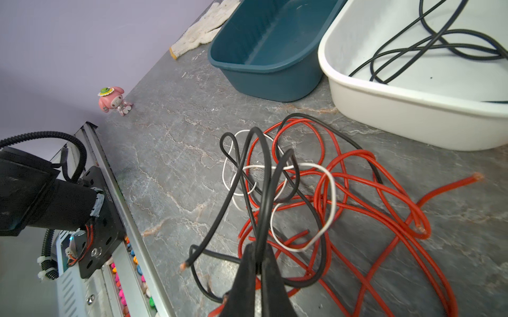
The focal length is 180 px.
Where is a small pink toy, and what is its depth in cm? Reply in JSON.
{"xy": [112, 99], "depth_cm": 38.8}
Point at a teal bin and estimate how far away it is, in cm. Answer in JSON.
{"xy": [263, 47], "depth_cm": 31.0}
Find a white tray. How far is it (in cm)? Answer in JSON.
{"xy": [429, 107], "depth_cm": 11.4}
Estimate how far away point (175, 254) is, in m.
0.21
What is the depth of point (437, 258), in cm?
12.4
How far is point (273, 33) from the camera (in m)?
0.32
